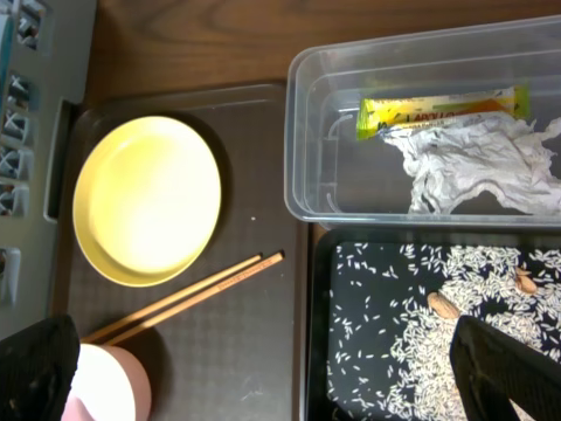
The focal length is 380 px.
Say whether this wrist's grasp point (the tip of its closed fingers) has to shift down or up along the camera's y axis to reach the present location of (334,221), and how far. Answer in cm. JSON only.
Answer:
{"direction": "up", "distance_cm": 2.6}

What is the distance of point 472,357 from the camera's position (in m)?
0.089

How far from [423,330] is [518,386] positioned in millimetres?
277

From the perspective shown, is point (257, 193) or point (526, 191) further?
point (257, 193)

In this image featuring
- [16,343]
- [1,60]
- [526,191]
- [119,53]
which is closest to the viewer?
[16,343]

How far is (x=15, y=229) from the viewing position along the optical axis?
1.265 ft

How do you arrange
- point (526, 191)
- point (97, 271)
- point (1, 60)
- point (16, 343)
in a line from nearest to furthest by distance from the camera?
point (16, 343), point (526, 191), point (1, 60), point (97, 271)

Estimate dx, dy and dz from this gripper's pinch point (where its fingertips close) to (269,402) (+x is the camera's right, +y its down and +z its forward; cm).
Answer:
(-0.5, 14.6, 26.1)

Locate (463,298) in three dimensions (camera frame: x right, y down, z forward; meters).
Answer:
(0.154, 0.074, 0.327)

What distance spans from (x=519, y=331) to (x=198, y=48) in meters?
0.425

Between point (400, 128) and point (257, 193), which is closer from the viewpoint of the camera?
point (400, 128)

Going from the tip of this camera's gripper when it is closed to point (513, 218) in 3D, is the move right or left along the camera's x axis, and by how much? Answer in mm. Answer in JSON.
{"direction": "right", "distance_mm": 171}

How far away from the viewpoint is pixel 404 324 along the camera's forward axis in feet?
1.103

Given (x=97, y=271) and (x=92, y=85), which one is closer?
(x=97, y=271)

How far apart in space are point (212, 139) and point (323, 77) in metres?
0.150

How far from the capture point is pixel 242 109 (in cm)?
40.6

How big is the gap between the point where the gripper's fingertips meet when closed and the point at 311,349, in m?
0.268

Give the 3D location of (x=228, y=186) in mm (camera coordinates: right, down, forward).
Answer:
(-55, -25, 398)

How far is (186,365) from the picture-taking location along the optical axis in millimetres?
382

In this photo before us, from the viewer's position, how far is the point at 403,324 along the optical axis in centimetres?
33.6

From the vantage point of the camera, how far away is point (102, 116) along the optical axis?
450 mm

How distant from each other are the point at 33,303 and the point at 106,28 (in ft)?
1.158

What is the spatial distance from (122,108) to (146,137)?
58 mm

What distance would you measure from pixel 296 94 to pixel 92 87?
1.049 feet

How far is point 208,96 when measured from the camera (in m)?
0.418

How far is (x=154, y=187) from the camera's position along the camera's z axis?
41.9cm

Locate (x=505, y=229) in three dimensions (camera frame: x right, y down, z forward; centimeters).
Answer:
(18.7, 1.6, 32.5)
